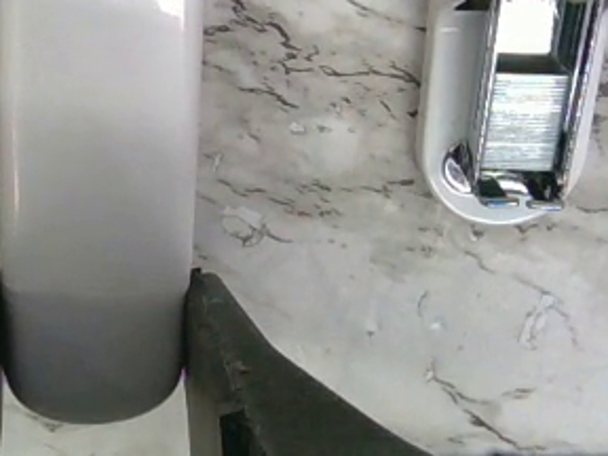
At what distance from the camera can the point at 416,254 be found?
0.592ft

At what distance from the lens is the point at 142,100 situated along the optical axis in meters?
0.122

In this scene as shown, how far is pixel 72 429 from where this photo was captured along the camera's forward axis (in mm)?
193

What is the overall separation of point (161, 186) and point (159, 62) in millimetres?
18

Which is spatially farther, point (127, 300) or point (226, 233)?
point (226, 233)

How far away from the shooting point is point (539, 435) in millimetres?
198

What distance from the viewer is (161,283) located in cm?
13.2

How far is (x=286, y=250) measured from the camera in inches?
7.03

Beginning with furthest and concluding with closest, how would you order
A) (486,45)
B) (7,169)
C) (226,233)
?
(226,233)
(486,45)
(7,169)

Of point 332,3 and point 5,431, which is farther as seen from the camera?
point 5,431

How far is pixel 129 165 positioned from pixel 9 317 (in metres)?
0.030

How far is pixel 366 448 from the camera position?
0.080m

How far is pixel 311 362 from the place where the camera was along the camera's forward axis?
18.9cm

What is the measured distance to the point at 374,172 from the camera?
0.173m

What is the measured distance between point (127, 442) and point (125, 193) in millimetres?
86

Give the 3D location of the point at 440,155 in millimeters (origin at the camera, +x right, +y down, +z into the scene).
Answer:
(22, -13, 164)

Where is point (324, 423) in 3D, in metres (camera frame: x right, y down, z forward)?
(0.001, 0.018, 0.088)

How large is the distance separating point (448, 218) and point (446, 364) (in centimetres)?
3.1

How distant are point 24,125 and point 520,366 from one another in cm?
11.4

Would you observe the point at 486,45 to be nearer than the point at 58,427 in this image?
Yes

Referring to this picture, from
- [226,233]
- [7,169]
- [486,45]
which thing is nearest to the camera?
[7,169]

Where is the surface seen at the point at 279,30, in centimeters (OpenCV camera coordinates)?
(-0.5, -3.5, 16.1)
